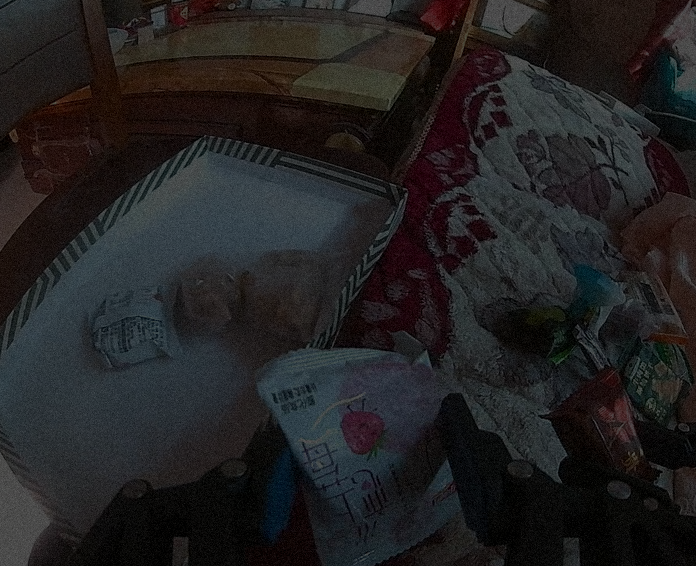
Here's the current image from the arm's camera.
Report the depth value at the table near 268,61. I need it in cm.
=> 56.6
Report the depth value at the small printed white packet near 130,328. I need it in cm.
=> 18.5
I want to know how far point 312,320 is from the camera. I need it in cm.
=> 18.8
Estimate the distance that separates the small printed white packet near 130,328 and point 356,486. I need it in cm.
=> 17.2
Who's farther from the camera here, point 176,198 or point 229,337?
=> point 176,198
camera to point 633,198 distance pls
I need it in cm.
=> 38.7
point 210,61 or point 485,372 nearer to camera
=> point 485,372
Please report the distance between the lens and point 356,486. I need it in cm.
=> 8.9
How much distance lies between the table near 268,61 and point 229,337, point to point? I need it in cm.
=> 59.5
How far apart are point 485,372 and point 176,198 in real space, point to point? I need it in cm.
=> 30.5
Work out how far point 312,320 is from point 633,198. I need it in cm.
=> 52.2
